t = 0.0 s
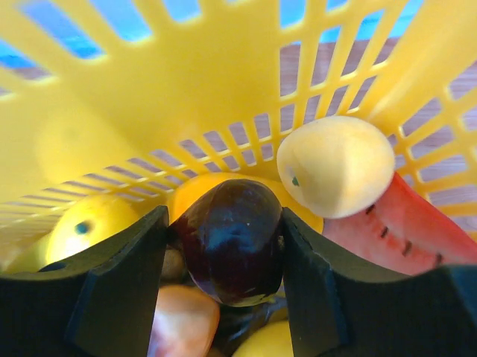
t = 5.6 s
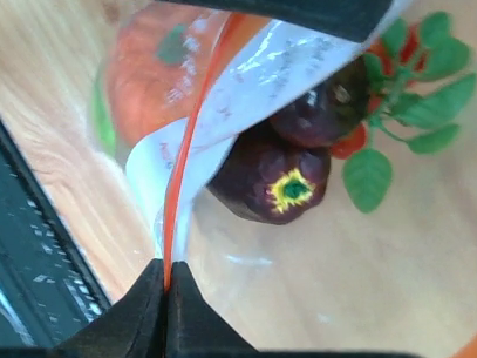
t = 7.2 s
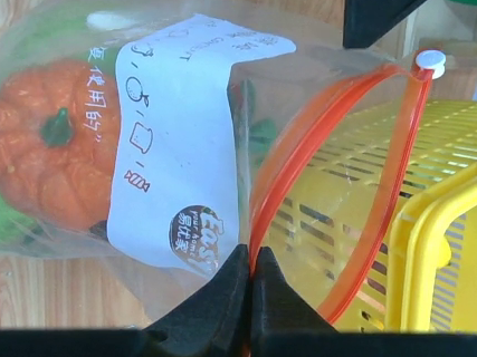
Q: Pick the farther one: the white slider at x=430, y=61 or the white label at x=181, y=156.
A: The white slider.
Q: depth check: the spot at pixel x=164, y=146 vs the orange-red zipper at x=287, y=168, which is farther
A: The spot at pixel x=164, y=146.
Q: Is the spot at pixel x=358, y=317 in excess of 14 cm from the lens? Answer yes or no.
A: Yes.
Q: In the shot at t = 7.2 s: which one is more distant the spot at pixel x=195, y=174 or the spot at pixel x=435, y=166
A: The spot at pixel x=435, y=166.
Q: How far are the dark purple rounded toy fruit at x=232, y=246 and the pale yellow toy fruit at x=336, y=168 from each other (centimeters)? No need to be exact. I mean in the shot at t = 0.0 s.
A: 7 cm.
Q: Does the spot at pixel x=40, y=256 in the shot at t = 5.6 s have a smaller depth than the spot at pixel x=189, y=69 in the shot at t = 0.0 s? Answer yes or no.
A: No.
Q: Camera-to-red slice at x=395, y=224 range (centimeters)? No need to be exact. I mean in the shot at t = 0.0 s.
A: 16 cm.
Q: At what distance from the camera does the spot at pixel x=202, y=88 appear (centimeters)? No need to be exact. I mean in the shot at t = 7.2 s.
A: 15 cm.
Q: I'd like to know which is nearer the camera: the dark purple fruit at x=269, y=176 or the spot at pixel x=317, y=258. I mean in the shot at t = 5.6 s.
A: The dark purple fruit at x=269, y=176.
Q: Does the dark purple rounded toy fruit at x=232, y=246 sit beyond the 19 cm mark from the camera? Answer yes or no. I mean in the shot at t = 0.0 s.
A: No.
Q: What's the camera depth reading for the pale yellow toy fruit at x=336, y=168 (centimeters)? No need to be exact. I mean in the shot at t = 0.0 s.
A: 15 cm.
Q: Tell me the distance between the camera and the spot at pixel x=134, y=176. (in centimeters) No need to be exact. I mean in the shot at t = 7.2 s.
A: 17 cm.
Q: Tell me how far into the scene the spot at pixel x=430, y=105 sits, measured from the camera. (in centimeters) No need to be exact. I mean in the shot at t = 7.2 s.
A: 46 cm.
